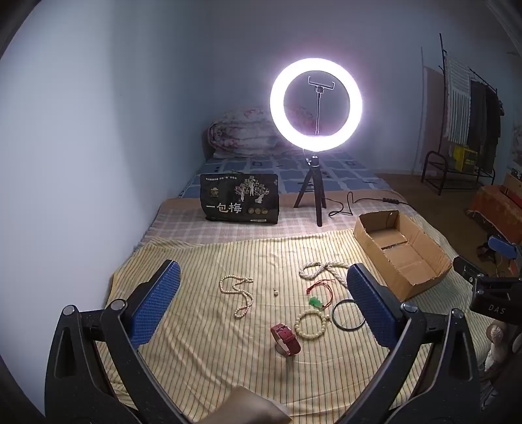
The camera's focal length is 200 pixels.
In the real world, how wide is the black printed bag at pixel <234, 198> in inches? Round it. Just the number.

6

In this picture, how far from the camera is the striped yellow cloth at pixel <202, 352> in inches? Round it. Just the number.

10

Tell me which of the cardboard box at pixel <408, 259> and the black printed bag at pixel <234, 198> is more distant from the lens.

black printed bag

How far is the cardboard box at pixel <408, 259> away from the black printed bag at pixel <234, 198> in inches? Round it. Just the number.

20

